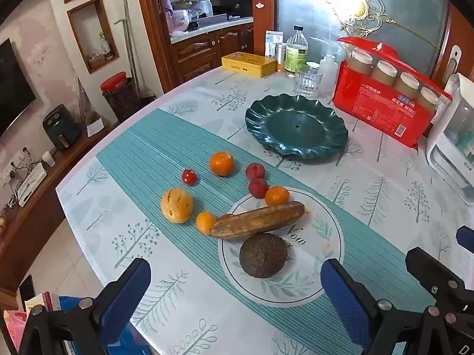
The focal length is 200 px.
How far is the brown banana @ 257,221 located from the cherry tomato @ 188,177?
About 6.4 inches
How far is the empty dark green scalloped plate @ 328,143 located from the dark avocado @ 263,255?
About 12.0 inches
How far is the bottle @ 296,51 located from the yellow box @ 248,63?
About 6.7 inches
How long is the brown banana @ 257,221 physically?
About 5.5 inches
Which object lies further away from the lens, the dark avocado @ 263,255 or the yellow box @ 248,63?
The yellow box
I'm trying to tell which is farther from the camera, the yellow melon-like fruit @ 177,205 or the empty dark green scalloped plate @ 328,143.
The empty dark green scalloped plate
Planning a pinch grasp: is the brown banana @ 257,221 narrower than the 3 inches finger gap?
Yes
Guess how far the bottle @ 296,51 is from the lens.
About 20.0 inches
